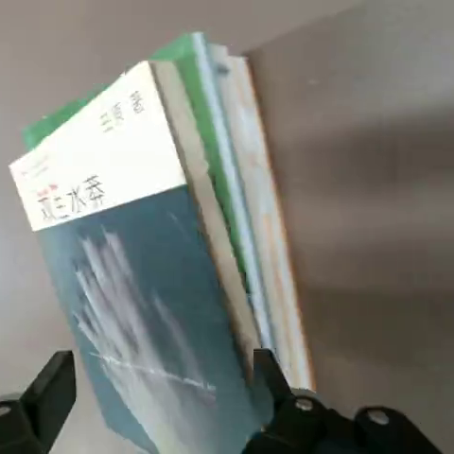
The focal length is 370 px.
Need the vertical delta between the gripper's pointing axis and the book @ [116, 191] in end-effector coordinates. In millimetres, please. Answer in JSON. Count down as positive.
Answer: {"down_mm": -70}
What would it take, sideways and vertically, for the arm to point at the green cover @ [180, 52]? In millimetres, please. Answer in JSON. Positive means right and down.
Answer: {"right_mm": 6, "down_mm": -128}
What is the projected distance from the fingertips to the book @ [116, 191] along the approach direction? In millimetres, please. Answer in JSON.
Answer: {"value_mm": 32}
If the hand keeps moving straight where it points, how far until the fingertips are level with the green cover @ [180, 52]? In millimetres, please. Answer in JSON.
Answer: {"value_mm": 11}
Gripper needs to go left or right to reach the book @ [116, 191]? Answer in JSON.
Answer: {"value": "left"}
